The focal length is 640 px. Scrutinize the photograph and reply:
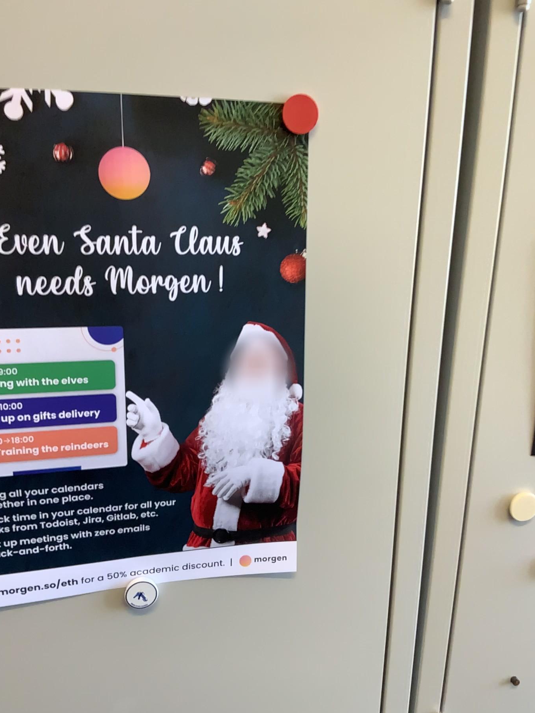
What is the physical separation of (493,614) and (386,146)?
51cm

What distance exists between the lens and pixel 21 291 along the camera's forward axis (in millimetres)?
489

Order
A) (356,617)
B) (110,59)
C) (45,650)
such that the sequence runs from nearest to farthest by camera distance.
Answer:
(110,59) < (45,650) < (356,617)

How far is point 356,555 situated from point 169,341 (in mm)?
295

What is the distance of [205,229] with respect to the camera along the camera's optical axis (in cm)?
51

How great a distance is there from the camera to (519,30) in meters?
0.54

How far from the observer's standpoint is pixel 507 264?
1.93 feet

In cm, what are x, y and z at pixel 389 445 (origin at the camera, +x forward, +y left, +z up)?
(61, -12, -9)

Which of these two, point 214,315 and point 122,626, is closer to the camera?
point 214,315

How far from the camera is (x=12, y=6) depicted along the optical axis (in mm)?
441

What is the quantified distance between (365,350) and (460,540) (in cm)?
24

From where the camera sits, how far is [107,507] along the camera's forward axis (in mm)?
550

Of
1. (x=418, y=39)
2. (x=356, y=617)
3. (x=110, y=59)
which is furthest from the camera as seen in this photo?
(x=356, y=617)

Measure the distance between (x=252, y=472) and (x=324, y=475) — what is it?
0.08 m

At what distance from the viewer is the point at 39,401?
1.66 feet

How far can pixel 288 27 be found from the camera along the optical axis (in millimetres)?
487

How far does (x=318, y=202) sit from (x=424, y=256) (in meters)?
0.11

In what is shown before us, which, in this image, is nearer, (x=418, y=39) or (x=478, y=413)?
(x=418, y=39)

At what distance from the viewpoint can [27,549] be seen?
0.54m

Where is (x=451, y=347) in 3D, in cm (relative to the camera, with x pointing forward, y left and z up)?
(60, -17, 1)

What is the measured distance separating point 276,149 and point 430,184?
141mm

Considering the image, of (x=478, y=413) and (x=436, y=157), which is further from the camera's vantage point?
(x=478, y=413)

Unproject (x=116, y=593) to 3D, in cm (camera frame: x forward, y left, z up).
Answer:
(58, 14, -22)
